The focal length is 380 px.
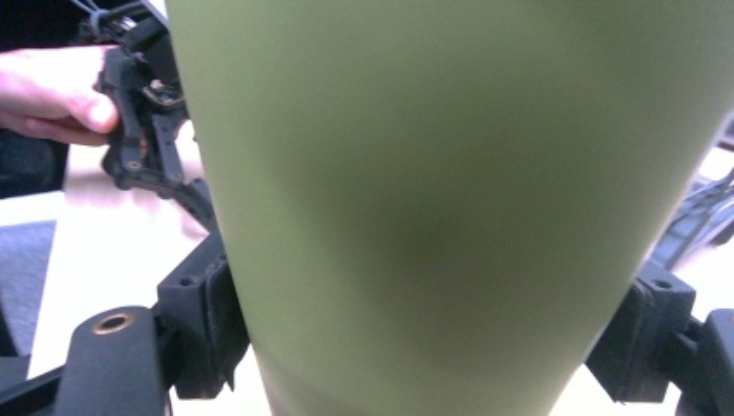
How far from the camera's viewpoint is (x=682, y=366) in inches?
2.54

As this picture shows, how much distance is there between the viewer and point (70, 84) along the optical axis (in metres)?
0.22

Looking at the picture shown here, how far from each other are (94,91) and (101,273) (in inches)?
4.15

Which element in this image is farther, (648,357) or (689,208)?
(689,208)

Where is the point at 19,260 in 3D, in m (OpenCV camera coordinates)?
(-0.964, 0.144, 1.041)

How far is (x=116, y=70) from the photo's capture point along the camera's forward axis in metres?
0.22

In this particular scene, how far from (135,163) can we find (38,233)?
1.27 meters

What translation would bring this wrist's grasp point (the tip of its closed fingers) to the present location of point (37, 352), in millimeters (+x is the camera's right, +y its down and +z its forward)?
(-157, 56, 56)

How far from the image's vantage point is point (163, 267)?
0.22 meters

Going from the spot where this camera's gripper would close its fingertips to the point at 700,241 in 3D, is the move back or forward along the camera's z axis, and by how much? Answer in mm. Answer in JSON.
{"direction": "forward", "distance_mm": 113}

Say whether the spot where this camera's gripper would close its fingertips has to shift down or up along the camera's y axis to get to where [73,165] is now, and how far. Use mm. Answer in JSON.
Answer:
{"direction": "up", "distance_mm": 44}

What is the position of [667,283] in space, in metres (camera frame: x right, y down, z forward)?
(0.054, 0.013, 0.066)

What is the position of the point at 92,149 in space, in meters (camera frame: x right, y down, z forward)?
(-0.242, -0.053, 0.330)

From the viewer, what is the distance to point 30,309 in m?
0.92

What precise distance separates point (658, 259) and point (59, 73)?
1.209ft

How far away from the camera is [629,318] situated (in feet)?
0.23

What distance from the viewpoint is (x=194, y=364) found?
69 mm

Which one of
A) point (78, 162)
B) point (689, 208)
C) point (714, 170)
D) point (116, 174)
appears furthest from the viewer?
point (714, 170)

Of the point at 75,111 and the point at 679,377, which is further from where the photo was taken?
the point at 75,111

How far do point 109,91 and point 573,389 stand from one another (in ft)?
0.94

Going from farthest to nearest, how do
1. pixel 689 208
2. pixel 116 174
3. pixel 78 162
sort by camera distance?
pixel 78 162, pixel 689 208, pixel 116 174

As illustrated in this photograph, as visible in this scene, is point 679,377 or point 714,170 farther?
point 714,170

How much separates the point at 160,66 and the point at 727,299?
36.2 cm

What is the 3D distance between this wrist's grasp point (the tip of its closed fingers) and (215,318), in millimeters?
58

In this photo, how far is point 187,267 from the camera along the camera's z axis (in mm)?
71

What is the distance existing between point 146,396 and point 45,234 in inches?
56.45

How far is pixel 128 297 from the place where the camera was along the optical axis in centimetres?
19.8
